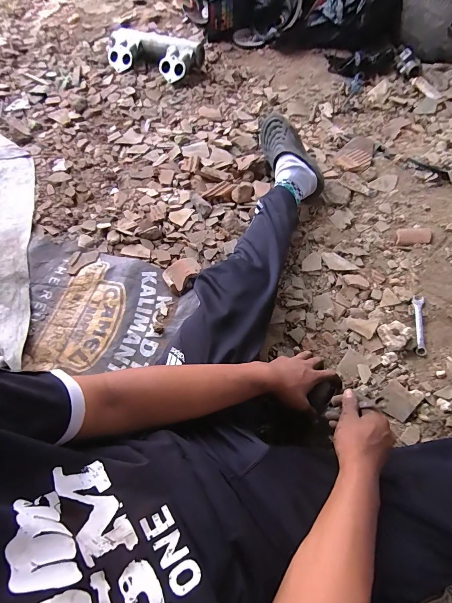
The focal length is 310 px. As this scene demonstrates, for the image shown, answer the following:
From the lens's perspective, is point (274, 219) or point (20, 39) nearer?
point (274, 219)

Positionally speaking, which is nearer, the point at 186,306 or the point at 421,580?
the point at 421,580

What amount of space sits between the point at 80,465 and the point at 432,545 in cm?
43.9

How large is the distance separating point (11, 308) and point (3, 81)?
100.9cm

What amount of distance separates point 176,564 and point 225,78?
145.7 centimetres

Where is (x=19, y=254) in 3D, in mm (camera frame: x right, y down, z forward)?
(-542, -114, 805)

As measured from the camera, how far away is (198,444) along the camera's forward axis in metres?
0.38

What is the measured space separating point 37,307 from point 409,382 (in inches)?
34.64

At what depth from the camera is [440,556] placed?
1.181ft

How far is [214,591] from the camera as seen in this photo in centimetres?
24.3

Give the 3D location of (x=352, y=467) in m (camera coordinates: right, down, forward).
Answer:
(0.160, 0.214, 0.370)

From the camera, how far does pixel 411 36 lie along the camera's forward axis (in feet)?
4.12

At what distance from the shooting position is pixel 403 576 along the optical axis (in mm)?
334

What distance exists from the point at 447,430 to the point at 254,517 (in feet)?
1.68

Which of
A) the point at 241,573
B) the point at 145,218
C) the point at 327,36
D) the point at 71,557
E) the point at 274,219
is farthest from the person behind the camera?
the point at 327,36

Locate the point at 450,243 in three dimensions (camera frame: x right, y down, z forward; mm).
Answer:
(606, -146, 866)

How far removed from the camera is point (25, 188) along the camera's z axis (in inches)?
37.53

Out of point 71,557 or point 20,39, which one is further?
point 20,39

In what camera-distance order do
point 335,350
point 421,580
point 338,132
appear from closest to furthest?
point 421,580
point 335,350
point 338,132

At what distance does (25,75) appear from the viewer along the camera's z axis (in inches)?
49.44

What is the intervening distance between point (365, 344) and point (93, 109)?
3.904 feet

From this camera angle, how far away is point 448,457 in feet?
1.63

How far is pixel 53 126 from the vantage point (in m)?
1.10
